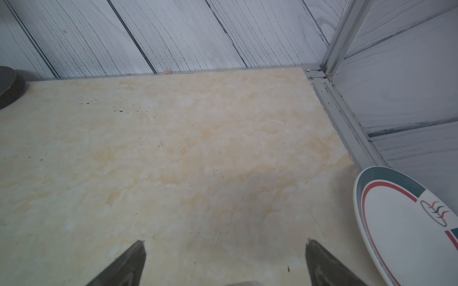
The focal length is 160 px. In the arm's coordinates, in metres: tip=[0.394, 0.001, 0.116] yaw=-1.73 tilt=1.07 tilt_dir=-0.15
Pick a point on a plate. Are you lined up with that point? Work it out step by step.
Plate: at (408, 223)
Where the gripper would land if it went straight down: (228, 254)
Offset right in the picture ≈ 0.220 m
Offset up in the picture ≈ 0.032 m
Picture right, in the arm's axes = (cos(yaw), sin(yaw)) = (cos(-1.73), sin(-1.73)) = (-0.159, -0.987)
Picture up, in the arm's axes = (-sin(yaw), cos(yaw)) = (0.987, -0.159)
Move = offset right · picture right + offset up · picture up = 0.220 · (-0.159, -0.987) + 0.032 · (0.987, -0.159) = (-0.003, -0.222) m
Target = tip + move = (0.394, 0.001) + (-0.003, -0.222) = (0.391, -0.221) m
Distance to move = √((-0.003)² + (-0.222)²) = 0.222 m
Lined up (within 0.02 m)? 0.222 ≥ 0.02, so no
